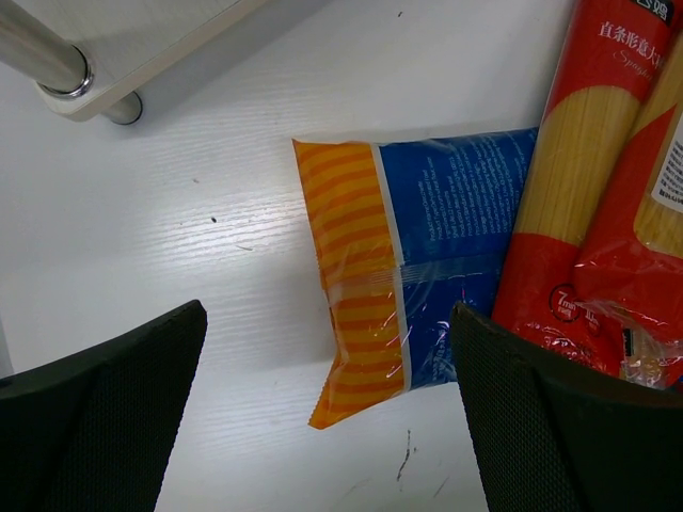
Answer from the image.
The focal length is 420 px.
Is the shelf leg at pixel (47, 59) right of the gripper or left of it? Reply in plain English.
Compared with the jaws, the shelf leg at pixel (47, 59) is off to the left.

The red-orange box at pixel (586, 191) on the left side of the tool? Yes or no?
No.

how far forward must the claw go to be level with the red-orange box at pixel (586, 191)
(in centimeters) Roughly is fine. Reply in plain English.
The along-axis distance from the fingertips to the red-orange box at pixel (586, 191) works out to 10 centimetres.

What's the camera depth reading for the shelf leg at pixel (47, 59), in centimeters? Roughly is fine. Reply in plain English.
The range from the camera to the shelf leg at pixel (47, 59) is 19 centimetres.

